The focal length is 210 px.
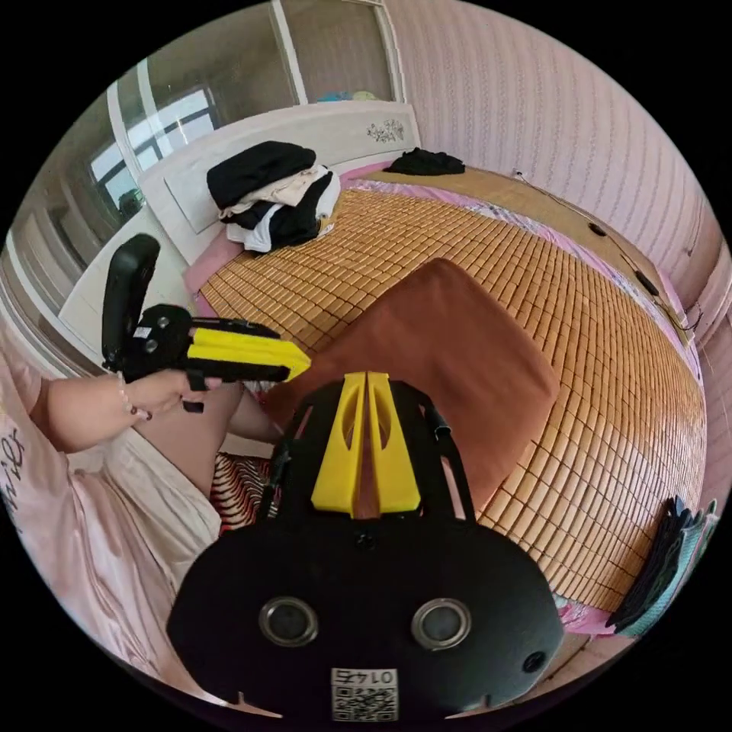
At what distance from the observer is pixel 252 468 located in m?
0.363

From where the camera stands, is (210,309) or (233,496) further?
(210,309)

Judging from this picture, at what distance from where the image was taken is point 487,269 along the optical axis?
0.429 m

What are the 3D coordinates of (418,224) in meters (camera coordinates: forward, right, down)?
(0.552, 0.152, -0.460)

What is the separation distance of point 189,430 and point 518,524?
1.700 feet

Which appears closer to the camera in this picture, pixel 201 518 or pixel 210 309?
pixel 201 518

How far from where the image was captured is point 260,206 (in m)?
0.437

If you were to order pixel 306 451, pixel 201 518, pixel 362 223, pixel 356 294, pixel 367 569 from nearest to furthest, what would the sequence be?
pixel 367 569, pixel 306 451, pixel 201 518, pixel 356 294, pixel 362 223

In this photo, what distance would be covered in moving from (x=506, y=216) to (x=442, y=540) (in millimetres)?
969

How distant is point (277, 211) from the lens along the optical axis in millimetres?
471

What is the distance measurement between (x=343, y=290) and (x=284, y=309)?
0.447 ft

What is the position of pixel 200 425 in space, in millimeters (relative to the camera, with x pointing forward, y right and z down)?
(306, -298, 88)

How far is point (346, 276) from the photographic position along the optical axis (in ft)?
1.500

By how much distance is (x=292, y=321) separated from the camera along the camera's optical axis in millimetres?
414

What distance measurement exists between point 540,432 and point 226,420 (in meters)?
0.571

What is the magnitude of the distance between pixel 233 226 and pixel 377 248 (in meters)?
0.488

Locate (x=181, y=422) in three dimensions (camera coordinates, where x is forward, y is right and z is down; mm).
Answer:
(275, -313, 77)

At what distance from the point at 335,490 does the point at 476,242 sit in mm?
659

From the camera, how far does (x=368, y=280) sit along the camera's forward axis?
1.449 feet

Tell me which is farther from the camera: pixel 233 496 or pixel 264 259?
pixel 264 259

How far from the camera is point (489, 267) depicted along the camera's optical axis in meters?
0.432

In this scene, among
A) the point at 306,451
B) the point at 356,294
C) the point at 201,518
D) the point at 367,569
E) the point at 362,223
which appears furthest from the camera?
the point at 362,223

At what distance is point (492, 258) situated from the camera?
448mm
